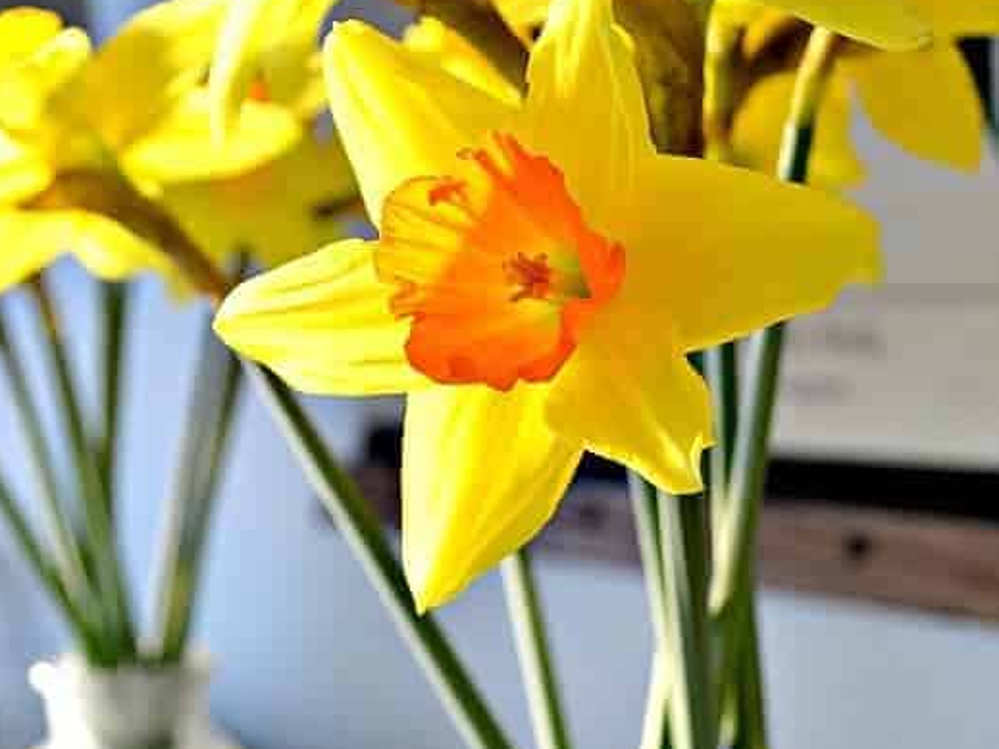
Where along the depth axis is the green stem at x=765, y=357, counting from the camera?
0.424 m

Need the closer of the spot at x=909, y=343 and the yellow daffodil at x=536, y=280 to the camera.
The yellow daffodil at x=536, y=280

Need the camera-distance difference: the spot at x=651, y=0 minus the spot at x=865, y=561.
-0.261 m

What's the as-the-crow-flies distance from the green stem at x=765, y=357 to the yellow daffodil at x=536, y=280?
0.074 m

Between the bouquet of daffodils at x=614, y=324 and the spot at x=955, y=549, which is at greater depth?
The spot at x=955, y=549

